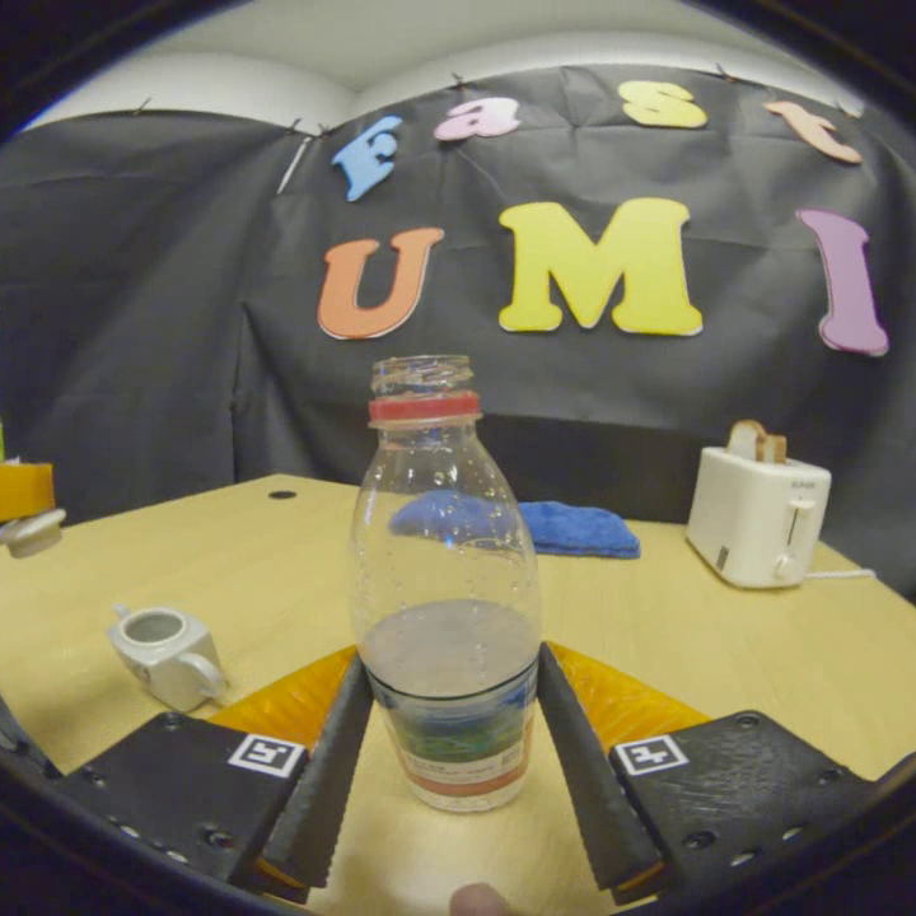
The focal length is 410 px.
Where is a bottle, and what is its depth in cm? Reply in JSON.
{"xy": [442, 555], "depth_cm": 10.0}
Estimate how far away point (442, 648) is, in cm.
10.0
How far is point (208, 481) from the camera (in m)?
1.060
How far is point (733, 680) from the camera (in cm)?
22.5
